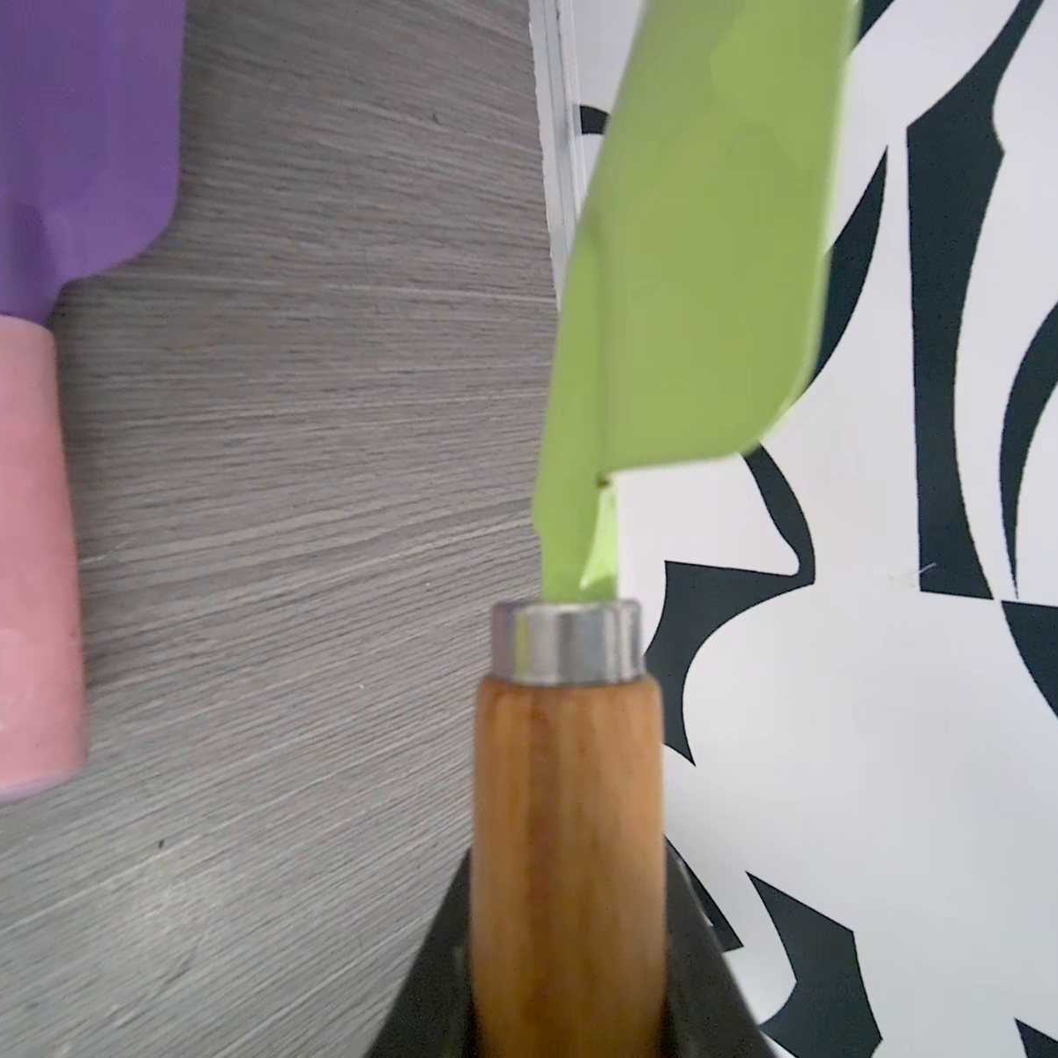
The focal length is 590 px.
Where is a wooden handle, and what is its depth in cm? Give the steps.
Position in the image: (531, 916)
Edge pixels: (472, 868), (665, 868)
Size in the image = 665 - 472 = 193 px
Physical size: about 1.9 cm
Distance = focal length * physical size / size in the image = 590 * 1.9 / 193 = 5.8 cm
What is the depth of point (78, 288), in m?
0.158
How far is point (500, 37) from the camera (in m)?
0.243
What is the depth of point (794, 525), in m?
0.291
